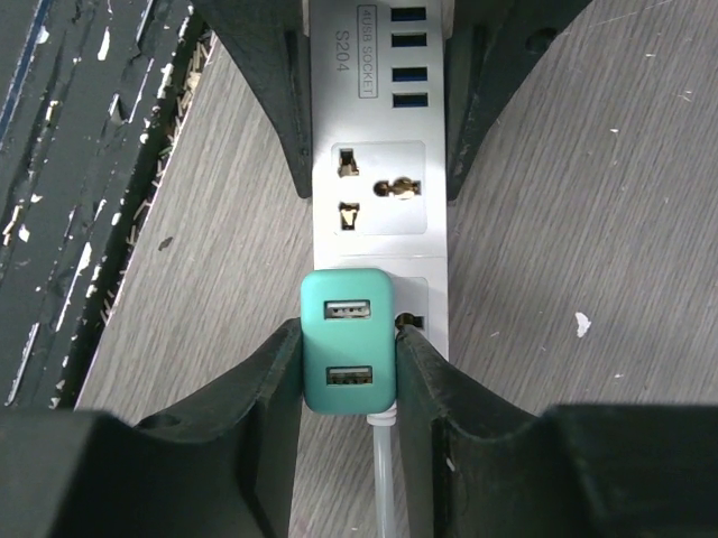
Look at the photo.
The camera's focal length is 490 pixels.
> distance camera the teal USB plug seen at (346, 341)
Approximately 130 mm
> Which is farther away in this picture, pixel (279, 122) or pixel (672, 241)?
Pixel (672, 241)
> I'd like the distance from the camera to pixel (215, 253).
Approximately 209 mm
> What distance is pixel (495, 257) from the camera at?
Approximately 206 mm
